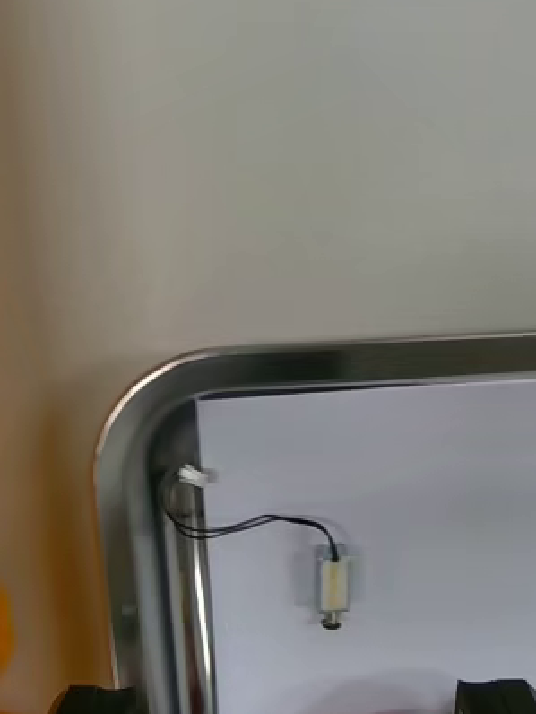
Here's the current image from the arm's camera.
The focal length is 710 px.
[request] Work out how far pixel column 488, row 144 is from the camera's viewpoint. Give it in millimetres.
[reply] 226 millimetres
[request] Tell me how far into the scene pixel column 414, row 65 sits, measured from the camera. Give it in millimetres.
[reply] 221 millimetres
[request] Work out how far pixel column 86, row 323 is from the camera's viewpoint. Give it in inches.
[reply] 9.0 inches
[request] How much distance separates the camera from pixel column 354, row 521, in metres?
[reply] 0.243 metres
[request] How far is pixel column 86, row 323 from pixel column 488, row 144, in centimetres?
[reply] 14.2 centimetres
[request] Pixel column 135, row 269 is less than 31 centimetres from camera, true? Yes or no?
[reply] yes
